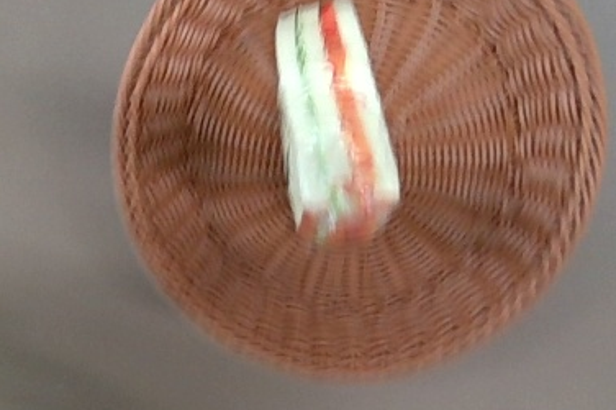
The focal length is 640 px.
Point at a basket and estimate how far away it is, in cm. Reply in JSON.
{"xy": [484, 58], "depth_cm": 39.2}
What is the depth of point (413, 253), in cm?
44.3
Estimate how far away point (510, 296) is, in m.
0.410
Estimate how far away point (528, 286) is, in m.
0.402
